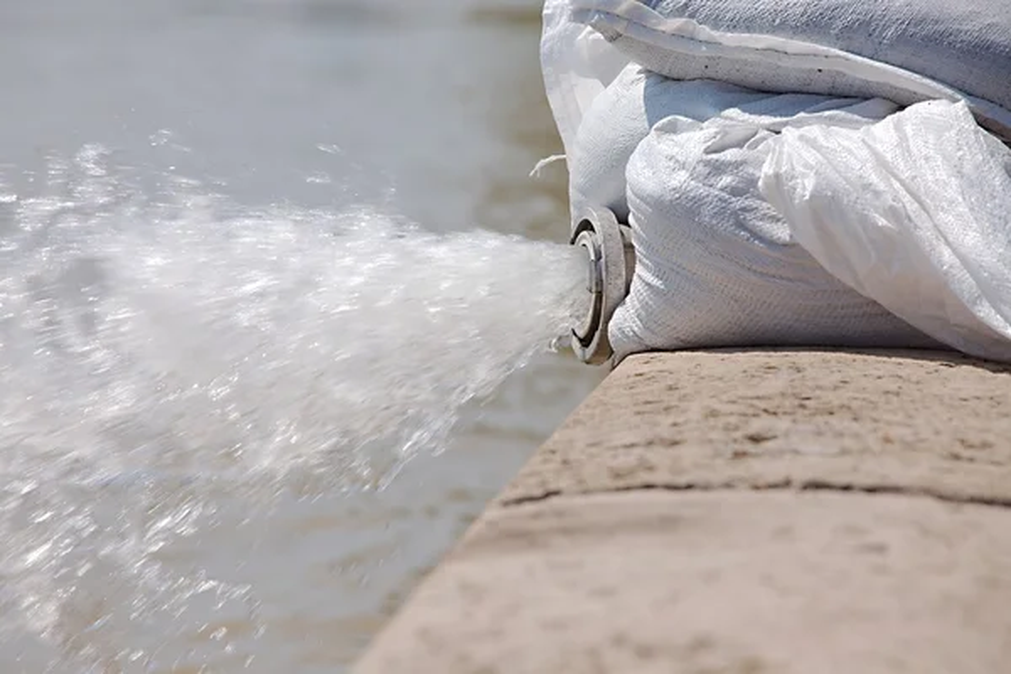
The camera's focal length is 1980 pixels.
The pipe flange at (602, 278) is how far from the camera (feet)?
5.6
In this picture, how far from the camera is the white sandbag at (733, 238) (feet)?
5.0
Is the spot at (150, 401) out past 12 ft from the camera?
No
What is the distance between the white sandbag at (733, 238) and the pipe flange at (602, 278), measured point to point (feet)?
0.7
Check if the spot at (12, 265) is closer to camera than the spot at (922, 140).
No
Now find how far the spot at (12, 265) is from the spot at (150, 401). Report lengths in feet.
1.3
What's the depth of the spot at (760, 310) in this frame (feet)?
5.0
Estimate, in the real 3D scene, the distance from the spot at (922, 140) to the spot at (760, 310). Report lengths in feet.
0.6
